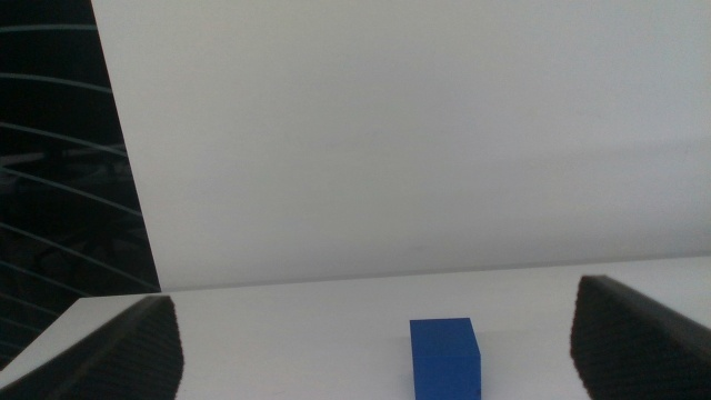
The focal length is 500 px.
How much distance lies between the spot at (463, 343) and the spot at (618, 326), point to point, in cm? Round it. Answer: 29 cm or so.
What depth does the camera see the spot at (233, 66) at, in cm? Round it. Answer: It's about 55 cm away.
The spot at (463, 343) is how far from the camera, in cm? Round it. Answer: That's 37 cm.
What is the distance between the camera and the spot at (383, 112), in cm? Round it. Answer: Looks like 57 cm.
